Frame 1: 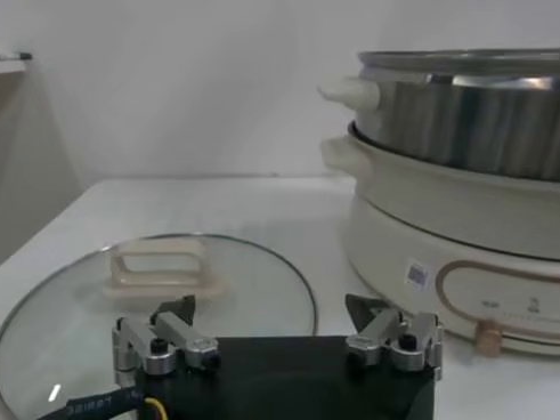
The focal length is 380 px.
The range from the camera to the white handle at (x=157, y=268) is 35.9 centimeters.
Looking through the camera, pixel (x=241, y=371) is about 14.8 centimeters away.
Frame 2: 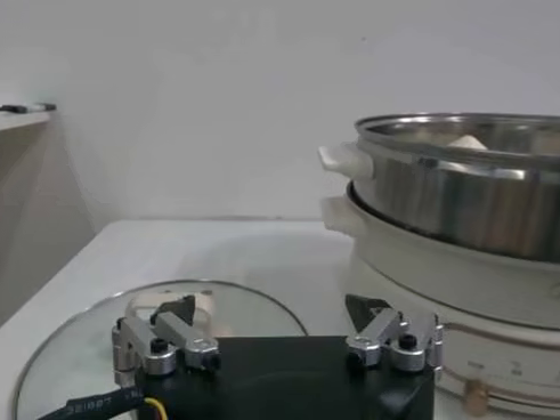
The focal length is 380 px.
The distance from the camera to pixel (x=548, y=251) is 26.5 centimeters.
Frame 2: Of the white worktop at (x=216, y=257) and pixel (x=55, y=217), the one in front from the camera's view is the white worktop at (x=216, y=257).
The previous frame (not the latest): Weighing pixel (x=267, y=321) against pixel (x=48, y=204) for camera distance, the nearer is pixel (x=267, y=321).
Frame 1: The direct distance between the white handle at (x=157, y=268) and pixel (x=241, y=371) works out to 23.5 centimeters.
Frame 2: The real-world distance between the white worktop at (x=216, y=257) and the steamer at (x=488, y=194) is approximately 40.4 centimeters.
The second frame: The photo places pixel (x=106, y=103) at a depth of 64.0 centimeters.
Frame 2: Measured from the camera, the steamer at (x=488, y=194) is 26.9 centimeters away.
